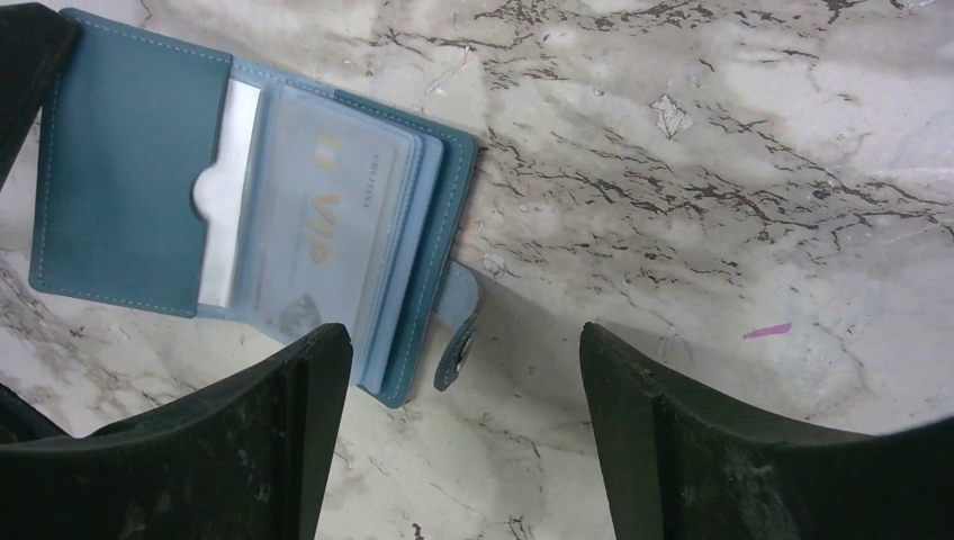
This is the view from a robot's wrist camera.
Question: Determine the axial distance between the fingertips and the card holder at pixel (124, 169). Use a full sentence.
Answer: The remaining forward travel before the fingers are even with the card holder is 6.2 centimeters.

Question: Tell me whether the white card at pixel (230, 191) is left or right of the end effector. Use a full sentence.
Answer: Aligning the TCP with the white card at pixel (230, 191) requires a shift to the left.

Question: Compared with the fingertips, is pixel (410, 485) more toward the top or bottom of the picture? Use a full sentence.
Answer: Pixel (410, 485) is nearer the bottom of the picture than the fingertips.

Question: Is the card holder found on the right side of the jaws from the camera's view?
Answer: nope

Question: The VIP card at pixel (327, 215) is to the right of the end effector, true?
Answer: nope

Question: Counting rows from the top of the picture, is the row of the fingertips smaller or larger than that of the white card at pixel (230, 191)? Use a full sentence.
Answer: The row number is larger for the fingertips.

